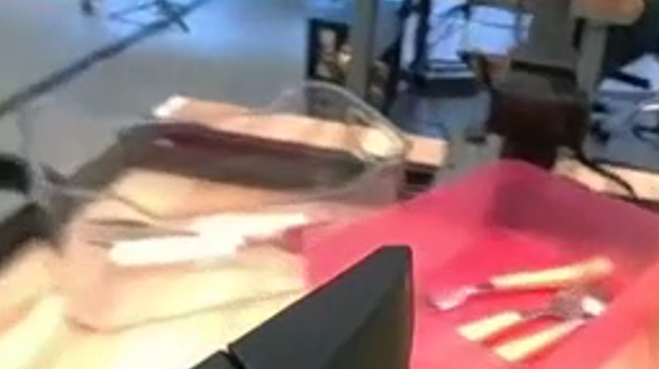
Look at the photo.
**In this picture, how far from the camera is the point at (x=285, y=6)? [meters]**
4.39 m.

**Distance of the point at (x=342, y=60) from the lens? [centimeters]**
264 cm.

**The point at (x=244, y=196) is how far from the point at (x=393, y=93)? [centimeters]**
208 cm.

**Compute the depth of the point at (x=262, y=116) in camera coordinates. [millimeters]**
891 mm.

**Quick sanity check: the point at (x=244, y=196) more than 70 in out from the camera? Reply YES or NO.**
NO.

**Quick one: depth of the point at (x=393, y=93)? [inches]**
110 in.

